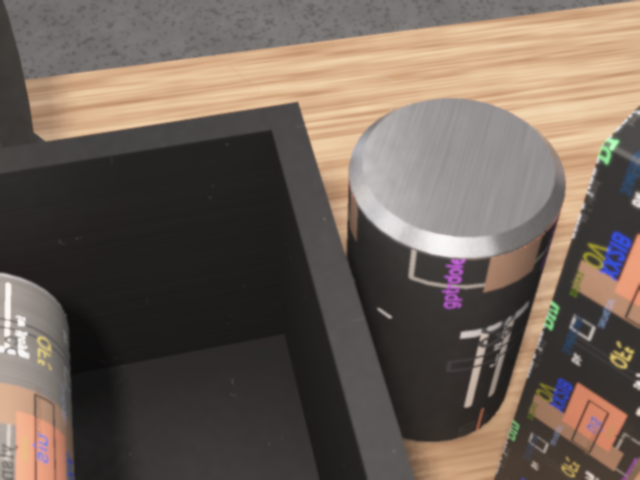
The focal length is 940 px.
distance from camera to the spot at (452, 170)?
Answer: Roughly 11.1 inches.
how far the spot at (451, 135) from the can located at (450, 254)
Answer: Looks like 1.7 inches.
Tell me the distance from the camera to the spot at (577, 136).
Answer: The spot at (577, 136) sits about 18.2 inches away.
how far away is the can located at (450, 254) from the camera in this shot
Answer: 10.5 inches.
Would the spot at (150, 116) be more than 30 inches from the camera in this shot? Answer yes or no.
Answer: No
Does the spot at (258, 400) or the spot at (389, 249) sit farther from the camera?
Answer: The spot at (258, 400), it's more distant.
